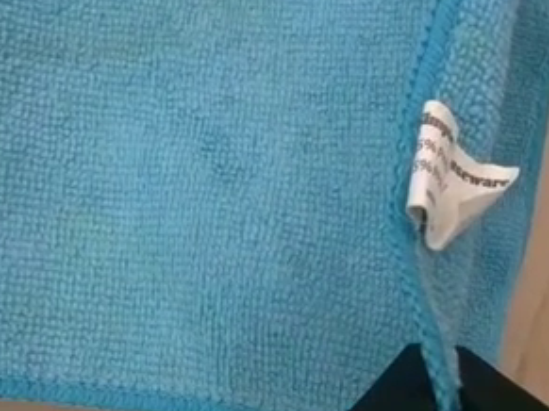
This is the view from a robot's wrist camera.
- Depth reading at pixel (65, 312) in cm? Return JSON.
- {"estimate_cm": 15.2}
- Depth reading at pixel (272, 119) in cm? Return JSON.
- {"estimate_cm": 16.5}
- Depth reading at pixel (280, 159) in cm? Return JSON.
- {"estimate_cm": 16.4}
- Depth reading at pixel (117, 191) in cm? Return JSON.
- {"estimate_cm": 15.7}
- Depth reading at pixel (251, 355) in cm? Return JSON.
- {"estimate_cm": 15.7}
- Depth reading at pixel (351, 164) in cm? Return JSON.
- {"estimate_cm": 16.4}
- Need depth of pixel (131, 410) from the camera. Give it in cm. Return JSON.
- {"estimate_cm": 15.2}
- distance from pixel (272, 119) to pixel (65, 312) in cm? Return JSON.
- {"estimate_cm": 6.9}
